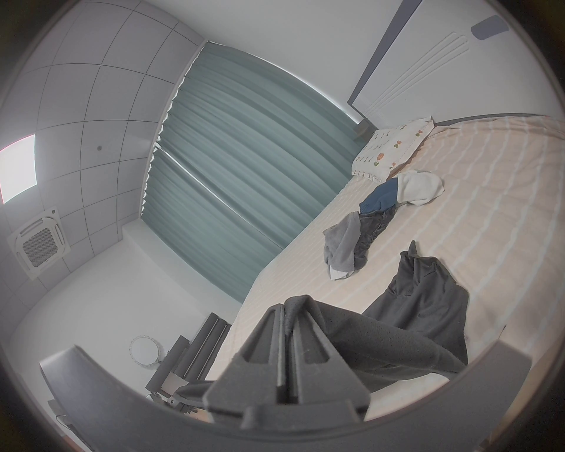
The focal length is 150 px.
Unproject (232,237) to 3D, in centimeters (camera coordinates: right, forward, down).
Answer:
(-71.2, 213.2, 15.0)

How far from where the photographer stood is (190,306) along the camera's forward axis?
2.336m

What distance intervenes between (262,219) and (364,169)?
4.382ft

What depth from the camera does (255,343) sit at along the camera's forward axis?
0.185 ft

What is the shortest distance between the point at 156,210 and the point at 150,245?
0.686 meters

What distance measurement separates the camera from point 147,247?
7.458ft

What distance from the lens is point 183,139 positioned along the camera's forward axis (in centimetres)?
168.3

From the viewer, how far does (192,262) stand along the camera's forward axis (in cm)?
258.5

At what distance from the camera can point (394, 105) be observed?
22.69 inches

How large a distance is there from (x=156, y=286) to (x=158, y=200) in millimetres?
1532

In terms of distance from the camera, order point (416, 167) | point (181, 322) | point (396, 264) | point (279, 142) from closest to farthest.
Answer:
point (396, 264) → point (416, 167) → point (279, 142) → point (181, 322)

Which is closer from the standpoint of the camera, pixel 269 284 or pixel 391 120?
pixel 391 120

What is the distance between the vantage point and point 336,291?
0.495m

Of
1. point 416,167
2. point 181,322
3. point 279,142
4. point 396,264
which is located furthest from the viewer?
point 181,322

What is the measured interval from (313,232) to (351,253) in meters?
0.719

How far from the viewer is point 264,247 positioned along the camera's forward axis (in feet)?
6.851

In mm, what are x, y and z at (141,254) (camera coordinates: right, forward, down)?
(-2597, 2183, 521)

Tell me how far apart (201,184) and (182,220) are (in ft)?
2.588

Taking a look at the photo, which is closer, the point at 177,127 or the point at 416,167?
the point at 416,167

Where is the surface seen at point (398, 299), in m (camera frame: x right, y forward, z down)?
(0.243, 0.249, 0.151)

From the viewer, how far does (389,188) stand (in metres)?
0.442

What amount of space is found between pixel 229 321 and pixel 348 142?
10.619ft

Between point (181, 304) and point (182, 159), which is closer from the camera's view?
point (182, 159)
